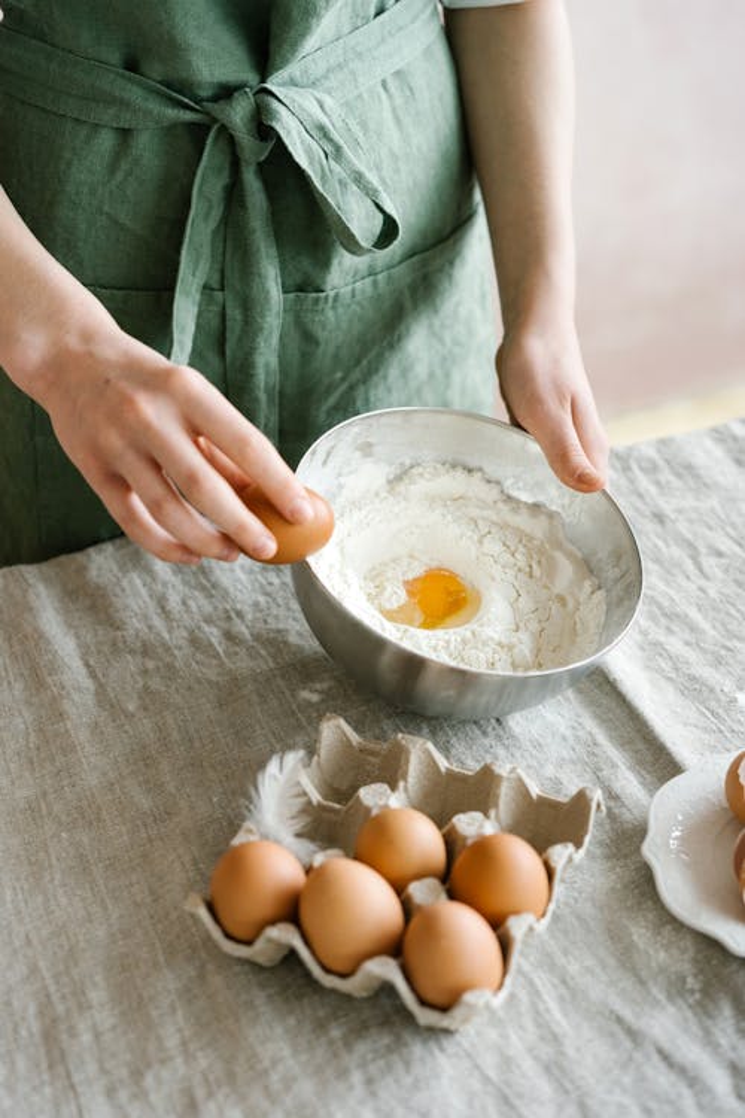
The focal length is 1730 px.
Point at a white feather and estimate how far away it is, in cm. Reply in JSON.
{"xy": [282, 805], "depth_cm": 77.6}
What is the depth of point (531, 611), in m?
0.89
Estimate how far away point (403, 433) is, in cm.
94.1
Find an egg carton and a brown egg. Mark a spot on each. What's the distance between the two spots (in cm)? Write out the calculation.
Egg carton: pixel (455, 813), depth ≈ 79.8 cm
Brown egg: pixel (349, 914), depth ≈ 71.3 cm
Offset across the image ≈ 5.6 cm
Depth offset = 79.8 − 71.3 = 8.5 cm
Straight-line distance = √(offset across the image² + depth offset²) = √(5.6² + 8.5²) = 10.2 cm
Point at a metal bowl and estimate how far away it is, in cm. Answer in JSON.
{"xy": [516, 480], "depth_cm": 94.2}
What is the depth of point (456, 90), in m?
1.01
